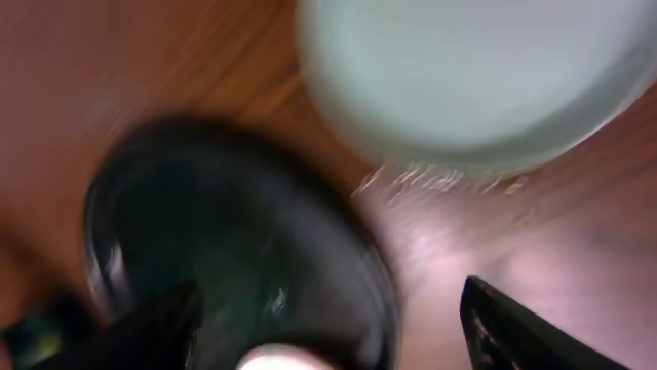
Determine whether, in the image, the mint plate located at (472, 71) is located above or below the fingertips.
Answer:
The mint plate located at (472, 71) appears above the fingertips in the image.
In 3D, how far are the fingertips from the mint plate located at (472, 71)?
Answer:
I estimate 7.2 in.
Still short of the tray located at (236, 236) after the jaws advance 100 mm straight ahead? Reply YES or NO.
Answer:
YES
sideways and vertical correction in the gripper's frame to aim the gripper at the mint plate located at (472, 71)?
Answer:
Move the gripper 3.6 in to the right and 1.9 in up.
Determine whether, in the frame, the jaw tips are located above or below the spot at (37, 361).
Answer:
The jaw tips appear above the spot at (37, 361) in the frame.
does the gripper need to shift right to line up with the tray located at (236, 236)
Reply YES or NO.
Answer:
NO
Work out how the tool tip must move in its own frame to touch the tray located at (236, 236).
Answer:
In gripper coordinates, the offset from the fingertips to the tray located at (236, 236) is 3.3 in to the left, 4.1 in down and 7.6 in forward.
